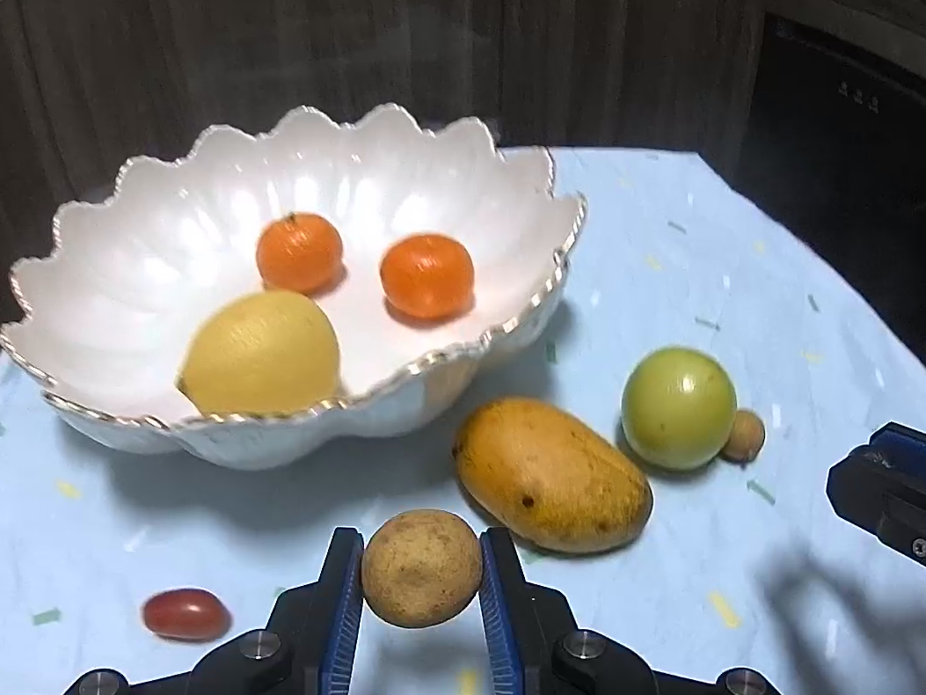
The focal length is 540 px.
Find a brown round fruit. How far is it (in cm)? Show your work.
Location: (424, 556)
Endpoints: (421, 509), (421, 626)
Apparent size = 626 - 509 = 117 px
True size ≈ 2.5 cm
Distance = focal length * true size / apparent size = 540 * 2.5 / 117 = 11.5 cm
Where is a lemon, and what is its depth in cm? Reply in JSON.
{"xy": [267, 354], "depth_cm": 18.4}
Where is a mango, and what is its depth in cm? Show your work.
Location: (531, 461)
Endpoints: (468, 416), (631, 540)
Apparent size = sqrt((631 - 468)^2 + (540 - 416)^2) = 205 px
True size ≈ 7.3 cm
Distance = focal length * true size / apparent size = 540 * 7.3 / 205 = 19.2 cm
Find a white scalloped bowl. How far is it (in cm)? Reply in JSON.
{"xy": [141, 267], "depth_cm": 28.6}
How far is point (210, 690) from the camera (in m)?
0.06
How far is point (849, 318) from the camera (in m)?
0.26
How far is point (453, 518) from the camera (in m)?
0.12
